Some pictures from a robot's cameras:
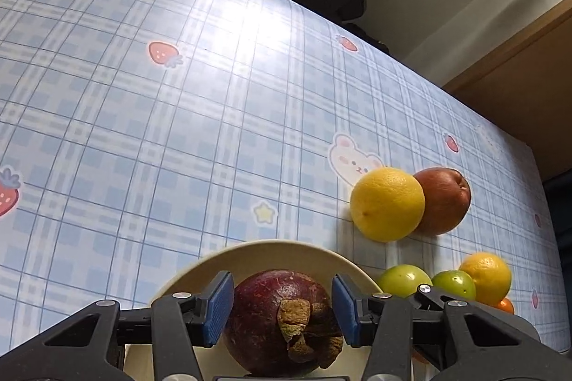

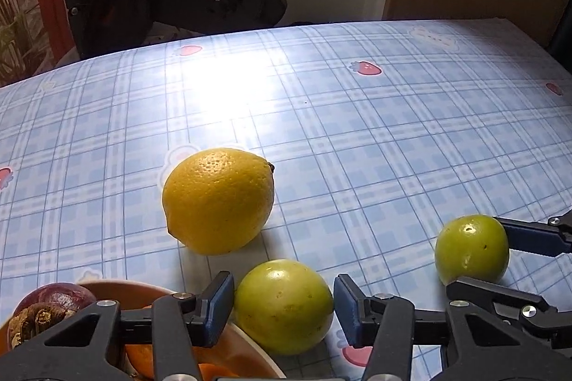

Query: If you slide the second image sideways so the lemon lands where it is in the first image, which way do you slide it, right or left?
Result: right
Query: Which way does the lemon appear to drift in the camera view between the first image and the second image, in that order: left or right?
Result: left
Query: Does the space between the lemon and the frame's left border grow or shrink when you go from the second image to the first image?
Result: grow
